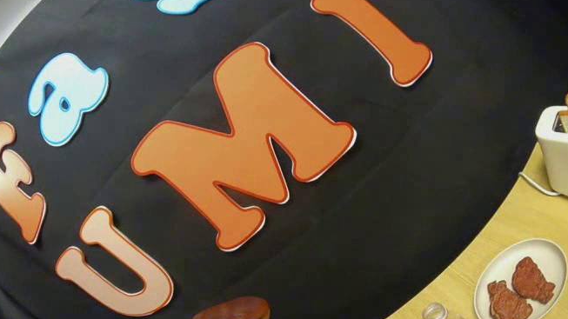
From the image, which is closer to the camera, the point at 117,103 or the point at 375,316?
the point at 117,103

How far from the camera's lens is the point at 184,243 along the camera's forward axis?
1.713 feet

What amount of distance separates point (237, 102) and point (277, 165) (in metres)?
0.155

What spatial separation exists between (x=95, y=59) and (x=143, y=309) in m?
0.700

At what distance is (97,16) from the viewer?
1.548ft

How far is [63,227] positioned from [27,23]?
2.295 feet

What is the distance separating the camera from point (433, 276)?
1.941ft

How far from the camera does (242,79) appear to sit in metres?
0.510

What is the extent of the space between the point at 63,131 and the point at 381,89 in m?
0.698

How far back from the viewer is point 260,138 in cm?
52.1

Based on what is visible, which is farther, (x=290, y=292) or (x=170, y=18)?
(x=290, y=292)

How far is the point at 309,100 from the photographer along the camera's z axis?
0.528 m

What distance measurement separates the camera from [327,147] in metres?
0.538

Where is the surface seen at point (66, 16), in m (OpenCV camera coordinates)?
(-0.502, -0.459, 0.461)

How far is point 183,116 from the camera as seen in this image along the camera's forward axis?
0.505 meters

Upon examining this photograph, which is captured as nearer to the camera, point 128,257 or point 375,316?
point 128,257

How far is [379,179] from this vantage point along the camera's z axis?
0.555 metres

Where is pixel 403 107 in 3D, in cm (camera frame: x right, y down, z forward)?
(25.9, -13.2, 55.1)

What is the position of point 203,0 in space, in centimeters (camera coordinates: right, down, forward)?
(-14.2, -40.0, 49.5)

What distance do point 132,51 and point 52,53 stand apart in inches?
9.63

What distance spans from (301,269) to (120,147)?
1.579ft
